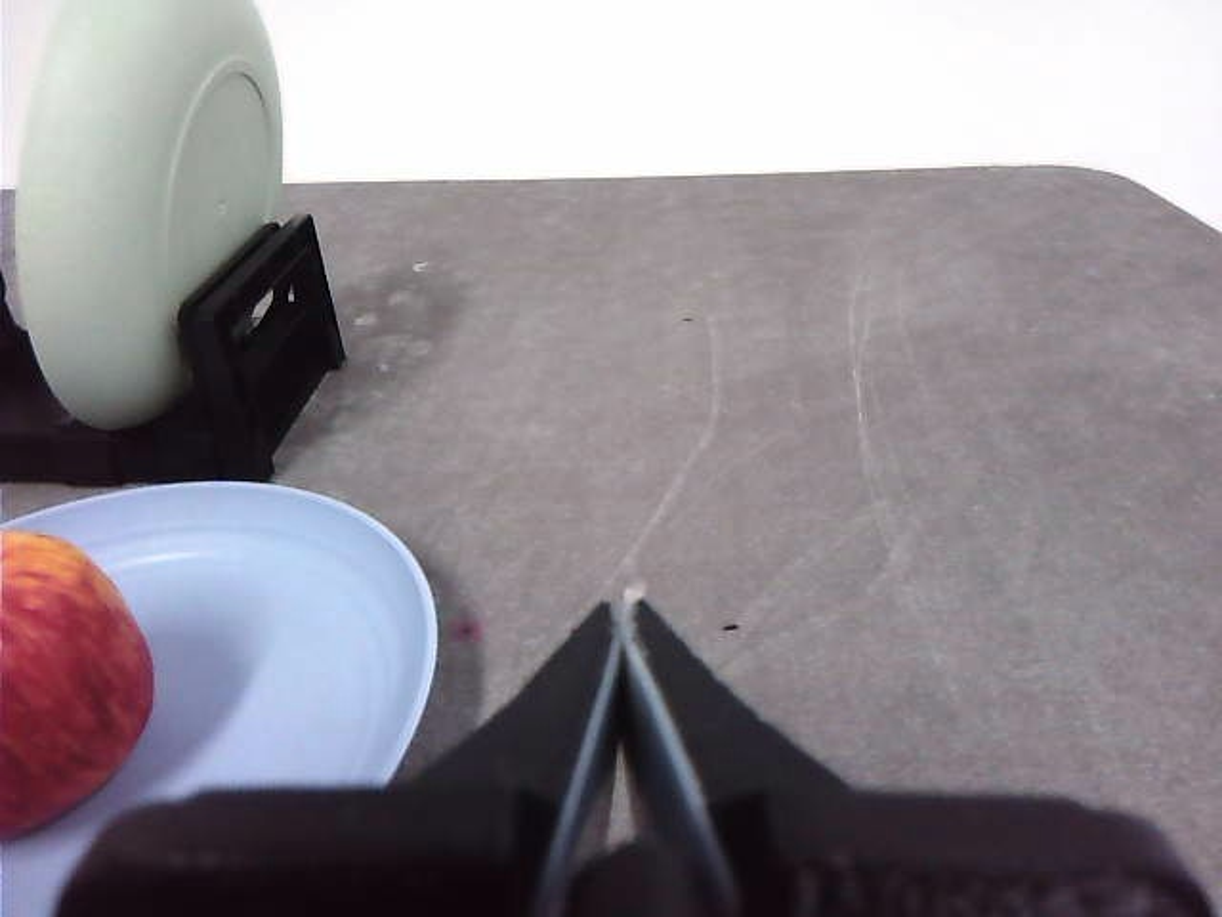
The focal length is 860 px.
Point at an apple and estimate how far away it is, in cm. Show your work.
Pixel: (58, 679)
Edge pixels: (77, 547), (77, 803)
Size in the image = 803 - 547 = 256 px
Actual size ≈ 6.5 cm
Depth = focal length * actual size / size in the image = 860 * 6.5 / 256 = 21.8 cm
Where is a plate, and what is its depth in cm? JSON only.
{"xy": [287, 631], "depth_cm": 28.9}
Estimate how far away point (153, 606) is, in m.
0.300
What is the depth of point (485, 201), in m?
0.666
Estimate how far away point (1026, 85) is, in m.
0.680
